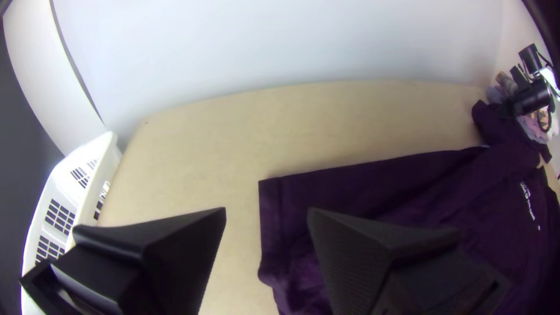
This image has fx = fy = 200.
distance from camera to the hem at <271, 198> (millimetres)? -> 197 millimetres
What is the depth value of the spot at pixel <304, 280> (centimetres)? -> 14.4 centimetres
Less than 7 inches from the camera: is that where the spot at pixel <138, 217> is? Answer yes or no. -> no
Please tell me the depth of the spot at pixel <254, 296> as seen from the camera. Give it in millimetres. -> 147 millimetres
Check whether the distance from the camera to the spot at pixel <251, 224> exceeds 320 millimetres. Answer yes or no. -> no
